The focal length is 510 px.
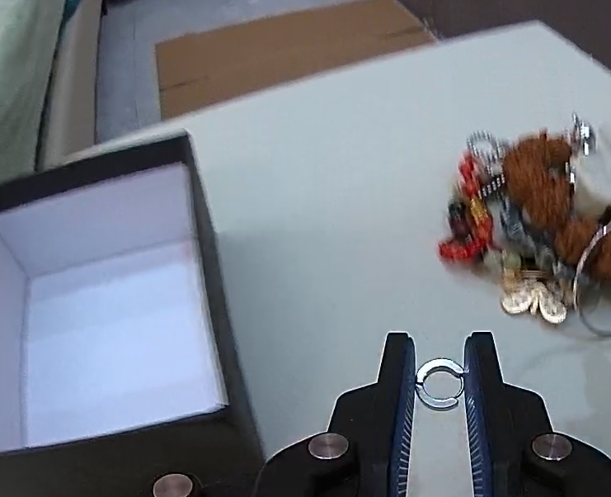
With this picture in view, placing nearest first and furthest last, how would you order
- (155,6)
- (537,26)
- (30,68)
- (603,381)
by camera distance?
(603,381), (537,26), (30,68), (155,6)

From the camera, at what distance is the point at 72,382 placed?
190mm

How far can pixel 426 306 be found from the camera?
0.659ft

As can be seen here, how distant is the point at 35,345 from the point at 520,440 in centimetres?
20.3

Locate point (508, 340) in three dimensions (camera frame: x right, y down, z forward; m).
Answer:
(0.078, 0.037, 0.187)

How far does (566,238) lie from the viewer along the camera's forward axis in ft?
0.577

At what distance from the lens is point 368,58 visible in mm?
1093

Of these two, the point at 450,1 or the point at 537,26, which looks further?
the point at 450,1

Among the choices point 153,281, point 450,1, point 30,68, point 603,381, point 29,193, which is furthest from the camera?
point 450,1

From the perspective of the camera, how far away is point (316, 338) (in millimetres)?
198

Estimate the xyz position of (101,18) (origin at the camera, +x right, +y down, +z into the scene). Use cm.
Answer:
(-67.7, -68.1, 138.7)

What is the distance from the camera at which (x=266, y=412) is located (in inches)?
7.11

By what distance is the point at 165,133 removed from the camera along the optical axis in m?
0.284

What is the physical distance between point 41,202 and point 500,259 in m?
0.195

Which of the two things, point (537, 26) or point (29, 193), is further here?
point (537, 26)

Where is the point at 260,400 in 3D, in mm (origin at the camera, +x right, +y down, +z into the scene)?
(-18, 56, 183)

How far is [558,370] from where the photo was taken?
6.89 inches

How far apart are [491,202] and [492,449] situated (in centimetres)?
16.3

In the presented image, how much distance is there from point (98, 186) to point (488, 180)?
0.561 feet

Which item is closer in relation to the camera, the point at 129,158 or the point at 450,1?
the point at 129,158

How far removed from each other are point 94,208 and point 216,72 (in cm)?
100.6

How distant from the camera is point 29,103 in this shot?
483 millimetres

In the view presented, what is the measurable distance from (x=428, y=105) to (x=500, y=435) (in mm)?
237
